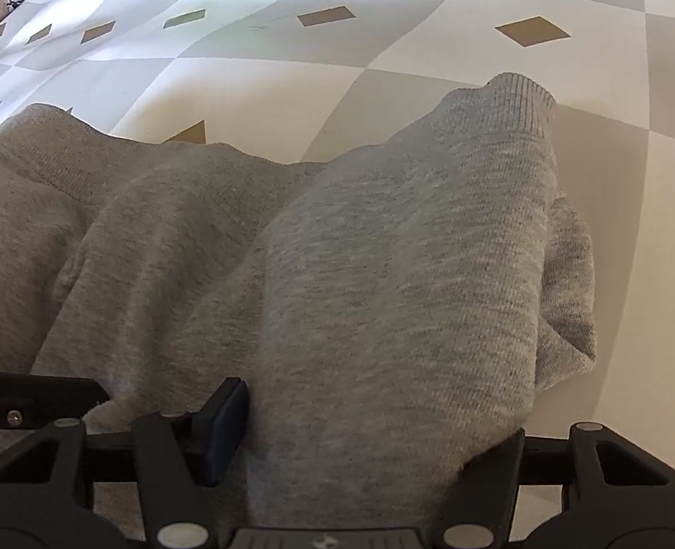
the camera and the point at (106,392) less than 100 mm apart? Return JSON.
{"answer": false}
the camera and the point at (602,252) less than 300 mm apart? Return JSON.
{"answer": true}
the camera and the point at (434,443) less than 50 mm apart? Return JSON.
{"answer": false}
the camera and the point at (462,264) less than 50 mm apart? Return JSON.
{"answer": false}
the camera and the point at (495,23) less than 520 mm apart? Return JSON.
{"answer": true}
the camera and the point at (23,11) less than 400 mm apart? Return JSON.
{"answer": false}
